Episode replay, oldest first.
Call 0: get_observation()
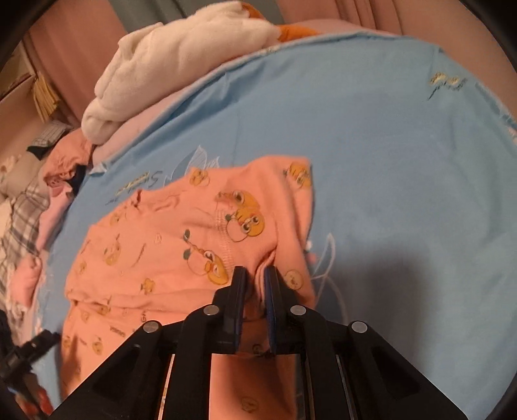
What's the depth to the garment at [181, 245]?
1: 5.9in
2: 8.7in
1
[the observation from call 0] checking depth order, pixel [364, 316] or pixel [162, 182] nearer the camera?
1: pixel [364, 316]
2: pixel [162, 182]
1
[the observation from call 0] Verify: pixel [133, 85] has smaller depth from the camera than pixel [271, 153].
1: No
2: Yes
1
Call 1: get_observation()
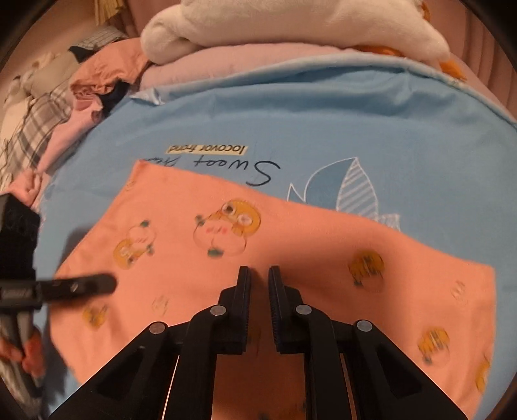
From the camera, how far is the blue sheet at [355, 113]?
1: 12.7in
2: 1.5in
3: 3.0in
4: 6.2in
4
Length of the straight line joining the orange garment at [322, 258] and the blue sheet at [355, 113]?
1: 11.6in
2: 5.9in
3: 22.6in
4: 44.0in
2
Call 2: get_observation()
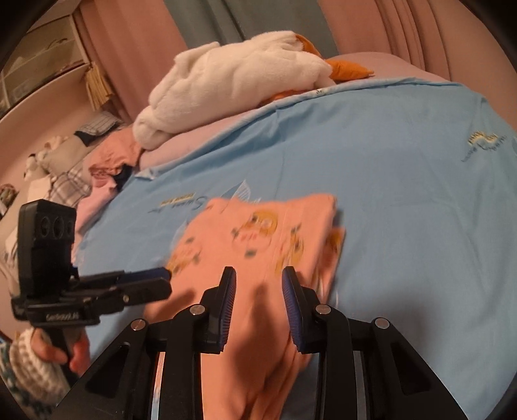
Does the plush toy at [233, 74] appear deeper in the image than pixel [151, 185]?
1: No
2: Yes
1
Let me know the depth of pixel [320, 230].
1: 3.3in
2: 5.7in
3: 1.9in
2
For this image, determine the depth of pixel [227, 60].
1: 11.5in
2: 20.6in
1
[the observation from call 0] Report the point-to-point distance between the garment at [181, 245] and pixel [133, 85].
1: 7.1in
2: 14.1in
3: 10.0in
2
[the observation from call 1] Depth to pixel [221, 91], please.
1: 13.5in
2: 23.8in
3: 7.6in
3
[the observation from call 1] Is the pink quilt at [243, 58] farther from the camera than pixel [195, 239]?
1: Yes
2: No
1
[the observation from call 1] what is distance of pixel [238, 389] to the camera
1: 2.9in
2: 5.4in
1
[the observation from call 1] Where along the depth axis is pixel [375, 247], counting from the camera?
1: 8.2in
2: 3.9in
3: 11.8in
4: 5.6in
2
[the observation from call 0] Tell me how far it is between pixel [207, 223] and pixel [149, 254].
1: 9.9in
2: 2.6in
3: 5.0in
2
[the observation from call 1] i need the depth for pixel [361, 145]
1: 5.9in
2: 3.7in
1
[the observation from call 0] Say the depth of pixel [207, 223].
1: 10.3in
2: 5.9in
2
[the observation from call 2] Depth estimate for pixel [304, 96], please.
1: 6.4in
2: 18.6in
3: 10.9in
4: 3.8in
3
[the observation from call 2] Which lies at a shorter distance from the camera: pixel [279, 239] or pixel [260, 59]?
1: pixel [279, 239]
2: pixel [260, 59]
1
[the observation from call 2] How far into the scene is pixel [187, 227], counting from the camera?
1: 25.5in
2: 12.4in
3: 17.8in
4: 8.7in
4
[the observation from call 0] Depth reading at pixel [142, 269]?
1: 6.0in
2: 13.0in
1
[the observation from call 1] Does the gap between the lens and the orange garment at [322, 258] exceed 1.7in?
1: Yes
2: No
1
